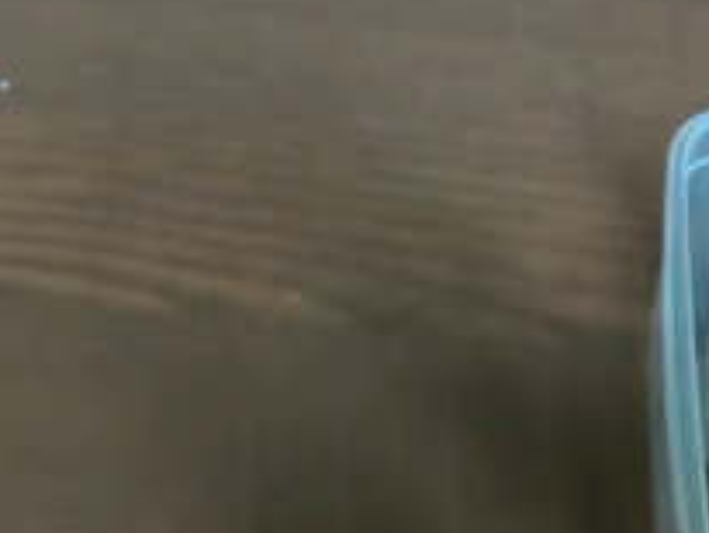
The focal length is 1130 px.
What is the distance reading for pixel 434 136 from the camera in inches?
17.19

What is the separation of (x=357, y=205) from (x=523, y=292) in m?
0.070

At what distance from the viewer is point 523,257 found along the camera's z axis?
1.326 feet

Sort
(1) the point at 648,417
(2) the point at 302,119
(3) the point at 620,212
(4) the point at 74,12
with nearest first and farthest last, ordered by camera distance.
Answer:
(1) the point at 648,417
(3) the point at 620,212
(2) the point at 302,119
(4) the point at 74,12

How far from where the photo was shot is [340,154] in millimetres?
434

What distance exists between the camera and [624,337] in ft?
1.259

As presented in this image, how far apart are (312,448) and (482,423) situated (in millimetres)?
56

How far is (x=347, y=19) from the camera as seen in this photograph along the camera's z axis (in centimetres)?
47.4

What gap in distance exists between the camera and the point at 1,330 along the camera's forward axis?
397 mm

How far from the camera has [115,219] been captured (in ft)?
1.382

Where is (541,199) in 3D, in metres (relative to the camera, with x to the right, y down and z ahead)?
(0.071, -0.025, 0.419)

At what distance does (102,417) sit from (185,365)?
3.1cm

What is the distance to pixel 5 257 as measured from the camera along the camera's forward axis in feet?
1.356

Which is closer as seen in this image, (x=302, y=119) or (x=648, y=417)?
(x=648, y=417)

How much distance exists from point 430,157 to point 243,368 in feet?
0.362

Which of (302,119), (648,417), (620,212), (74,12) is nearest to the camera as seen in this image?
(648,417)

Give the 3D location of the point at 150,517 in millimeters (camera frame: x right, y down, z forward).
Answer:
(-62, 78, 358)

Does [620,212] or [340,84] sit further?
[340,84]

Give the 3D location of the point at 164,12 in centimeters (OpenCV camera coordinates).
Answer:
(-7.5, -10.3, 47.9)

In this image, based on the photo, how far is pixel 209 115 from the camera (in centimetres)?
44.7

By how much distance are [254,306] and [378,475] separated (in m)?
0.077

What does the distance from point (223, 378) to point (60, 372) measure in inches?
2.09
